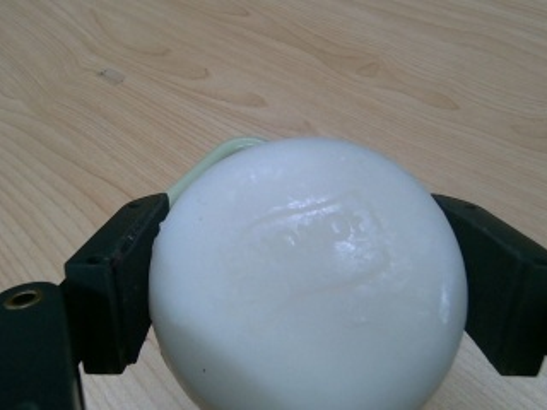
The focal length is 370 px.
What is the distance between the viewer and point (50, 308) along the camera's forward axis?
6.2 cm

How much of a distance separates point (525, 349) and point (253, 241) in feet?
0.187

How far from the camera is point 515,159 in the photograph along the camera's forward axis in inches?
7.62

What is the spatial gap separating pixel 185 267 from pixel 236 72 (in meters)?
0.200

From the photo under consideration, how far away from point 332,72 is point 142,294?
20.1 cm

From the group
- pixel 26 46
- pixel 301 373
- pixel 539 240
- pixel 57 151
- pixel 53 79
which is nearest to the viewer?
pixel 301 373

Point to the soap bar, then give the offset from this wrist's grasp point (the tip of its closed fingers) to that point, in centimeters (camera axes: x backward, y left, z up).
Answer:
(306,274), offset (4.1, 0.0, -0.5)

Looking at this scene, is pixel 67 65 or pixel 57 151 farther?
pixel 67 65

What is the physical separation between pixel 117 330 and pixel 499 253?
3.02 inches

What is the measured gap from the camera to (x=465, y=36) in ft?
0.786

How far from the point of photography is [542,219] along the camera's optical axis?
0.177 m

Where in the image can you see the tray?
[204,168]

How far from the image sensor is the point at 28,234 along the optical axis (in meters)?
0.205

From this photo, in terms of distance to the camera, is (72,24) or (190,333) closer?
(190,333)

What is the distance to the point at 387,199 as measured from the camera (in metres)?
0.078

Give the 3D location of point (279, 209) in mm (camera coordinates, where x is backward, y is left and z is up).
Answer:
(-76, -1, -1)

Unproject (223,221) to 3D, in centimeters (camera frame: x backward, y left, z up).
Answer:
(-7.7, 1.0, -0.3)

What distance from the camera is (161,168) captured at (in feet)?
0.711

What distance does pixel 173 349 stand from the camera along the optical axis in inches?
2.86
